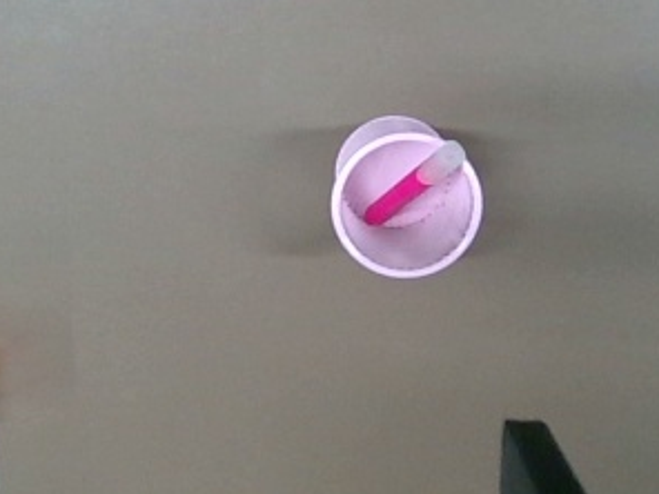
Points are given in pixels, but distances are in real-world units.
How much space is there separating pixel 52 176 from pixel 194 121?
4.39 inches

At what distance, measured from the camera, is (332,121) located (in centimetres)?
60.5

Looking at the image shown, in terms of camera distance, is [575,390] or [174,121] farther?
[575,390]

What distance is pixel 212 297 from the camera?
0.640 metres

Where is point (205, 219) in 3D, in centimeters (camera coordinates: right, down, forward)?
(-9.0, -2.1, 62.3)

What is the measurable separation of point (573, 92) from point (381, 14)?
14.5 centimetres

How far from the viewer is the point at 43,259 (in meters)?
0.631

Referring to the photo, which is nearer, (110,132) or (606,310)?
(110,132)

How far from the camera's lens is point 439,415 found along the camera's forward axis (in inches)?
26.26

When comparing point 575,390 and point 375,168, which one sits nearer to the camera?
point 375,168

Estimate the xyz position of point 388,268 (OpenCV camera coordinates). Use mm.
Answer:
(36, 12, 539)

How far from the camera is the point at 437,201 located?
61.5 centimetres

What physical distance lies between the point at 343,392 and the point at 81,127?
0.900 ft

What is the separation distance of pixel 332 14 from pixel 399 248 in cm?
16.7

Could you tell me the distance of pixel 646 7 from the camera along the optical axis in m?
0.585

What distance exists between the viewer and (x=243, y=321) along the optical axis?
25.41 inches

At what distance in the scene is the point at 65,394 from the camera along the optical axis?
0.660m

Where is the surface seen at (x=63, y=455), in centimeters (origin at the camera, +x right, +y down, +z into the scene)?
(-20.4, 15.8, 67.4)

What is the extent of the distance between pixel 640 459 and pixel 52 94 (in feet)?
1.683

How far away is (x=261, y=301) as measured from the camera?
0.641m

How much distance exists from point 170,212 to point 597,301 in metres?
0.318
